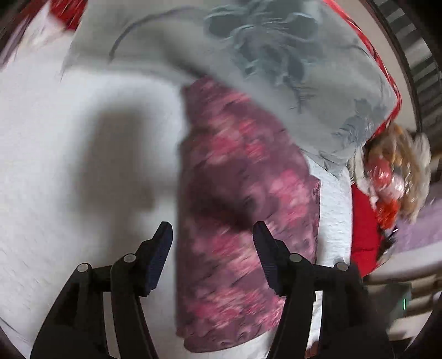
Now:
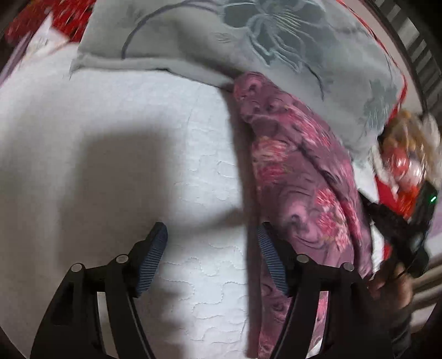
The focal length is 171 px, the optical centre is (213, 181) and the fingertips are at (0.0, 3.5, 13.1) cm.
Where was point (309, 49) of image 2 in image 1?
[293, 64]
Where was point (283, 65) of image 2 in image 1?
[262, 78]
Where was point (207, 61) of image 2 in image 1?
[189, 68]
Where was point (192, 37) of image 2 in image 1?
[175, 45]
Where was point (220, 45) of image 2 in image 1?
[201, 54]
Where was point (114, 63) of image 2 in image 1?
[104, 63]
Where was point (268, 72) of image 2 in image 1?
[244, 84]
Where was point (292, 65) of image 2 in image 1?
[273, 78]
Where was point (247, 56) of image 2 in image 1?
[226, 67]
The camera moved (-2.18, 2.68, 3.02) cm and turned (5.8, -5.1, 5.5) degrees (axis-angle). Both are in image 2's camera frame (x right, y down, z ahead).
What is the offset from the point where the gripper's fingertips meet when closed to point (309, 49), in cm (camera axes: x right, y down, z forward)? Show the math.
Match in image 1: (293, 64)
Lens distortion: too large to triangulate
Estimated depth ≈ 15.4 cm
Right of the camera ≈ 13.4 cm
Down from the camera ≈ -18.3 cm
Offset = (right, down, depth) - fingertips = (13.4, -18.3, 15.4) - (0.0, 3.5, 13.1) = (13.4, -21.8, 2.3) cm
Between the fingers? no
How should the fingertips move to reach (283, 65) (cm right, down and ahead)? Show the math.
Match in image 1: (262, 78)
Lens distortion: too large to triangulate
Estimated depth ≈ 17.9 cm
Right of the camera ≈ 9.5 cm
Down from the camera ≈ -15.8 cm
Offset = (right, down, depth) - fingertips = (9.5, -15.8, 17.9) - (0.0, 3.5, 13.1) = (9.5, -19.3, 4.8) cm
Between the fingers? no
